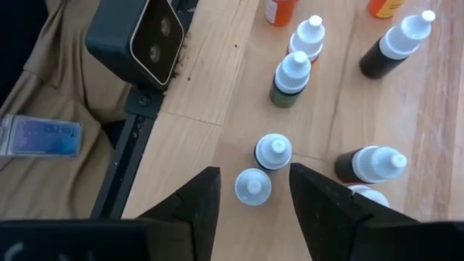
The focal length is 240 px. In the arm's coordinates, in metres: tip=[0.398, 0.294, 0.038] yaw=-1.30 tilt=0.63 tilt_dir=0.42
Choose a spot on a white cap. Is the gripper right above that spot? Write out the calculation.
White cap: pixel (254, 185)
Where the gripper would land: (255, 171)
Gap right in the image ≈ -0.001 m
Gap up in the image ≈ -0.007 m
Image right, in the arm's axes = (cos(yaw), sin(yaw)) = (cos(-1.30), sin(-1.30)) = (0.267, -0.964)
Image up, in the arm's axes = (-sin(yaw), cos(yaw)) = (0.964, 0.267)
Move = gap right × image right + gap up × image up = -0.001 × (0.267, -0.964) + (-0.007) × (0.964, 0.267) = (-0.007, -0.001) m
New position = tip + move = (0.398, 0.294) + (-0.007, -0.001) = (0.391, 0.293) m
Distance to move = √((-0.007)² + (-0.001)²) = 0.007 m
Lined up (within 0.02 m)? 0.007 < 0.02, so yes
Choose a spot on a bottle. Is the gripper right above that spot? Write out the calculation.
Bottle: pixel (395, 46)
Where the gripper would land: (255, 171)
Gap right in the image ≈ 0.075 m
Gap up in the image ≈ 0.066 m
Image right, in the arm's axes = (cos(yaw), sin(yaw)) = (cos(-1.30), sin(-1.30)) = (0.267, -0.964)
Image up, in the arm's axes = (-sin(yaw), cos(yaw)) = (0.964, 0.267)
Move = gap right × image right + gap up × image up = 0.075 × (0.267, -0.964) + 0.066 × (0.964, 0.267) = (0.084, -0.055) m
New position = tip + move = (0.398, 0.294) + (0.084, -0.055) = (0.482, 0.239) m
Distance to move = √(0.084² + (-0.055)²) = 0.100 m
Lined up (within 0.02 m)? 0.100 ≥ 0.02, so no
